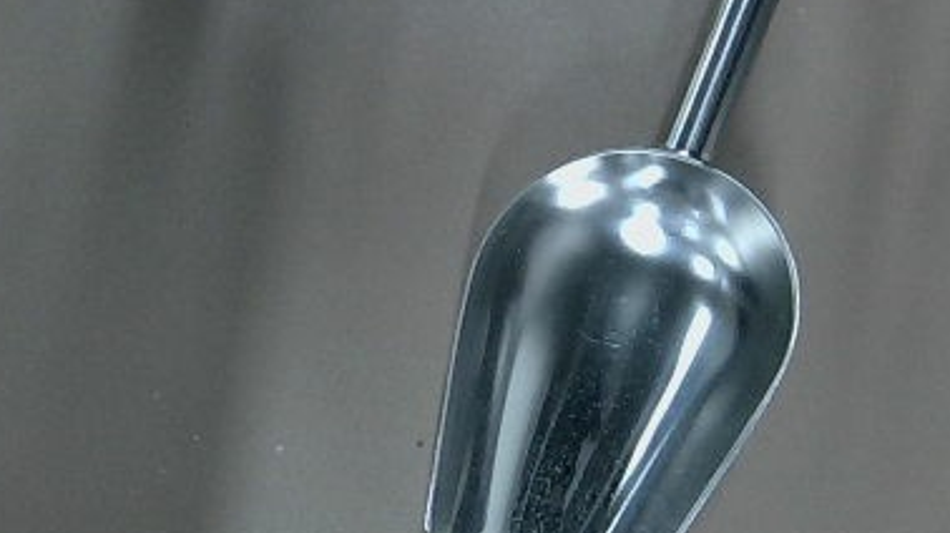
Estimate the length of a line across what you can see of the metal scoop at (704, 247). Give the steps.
Physical span ≈ 7.8 cm
Opposite edges: (563, 167), (795, 299)
Span in pixels = sqrt((795 - 563)^2 + (299 - 167)^2) = 267 px
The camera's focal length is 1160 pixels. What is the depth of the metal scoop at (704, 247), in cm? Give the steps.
Depth = focal length * physical span / span in pixels = 1160 * 7.8 / 267 = 33.9 cm
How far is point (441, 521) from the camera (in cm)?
36.9
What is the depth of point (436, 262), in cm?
38.2
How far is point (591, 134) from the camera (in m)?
0.385
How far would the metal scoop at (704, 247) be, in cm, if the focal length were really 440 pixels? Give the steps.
Depth = focal length * physical span / span in pixels = 440 * 7.8 / 267 = 12.9 cm
